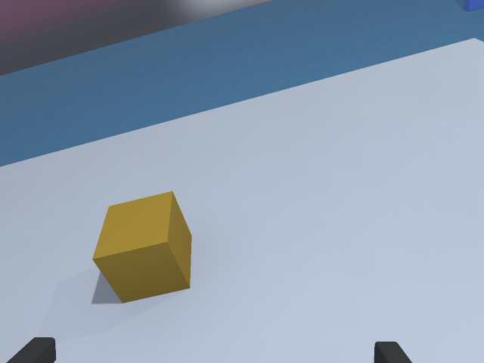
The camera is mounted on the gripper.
The three-part move needed to put the fingertips on the block is 3.5 cm to the left, 1.6 cm up and 5.4 cm forward.
The left/right displacement of the spot at column 166, row 255 relative to the tool tip is 2.6 cm to the left.
The lateral offset of the spot at column 406, row 306 from the gripper fingertips is 7.4 cm to the right.
The distance from the fingertips to the spot at column 336, row 301 is 6.7 cm.
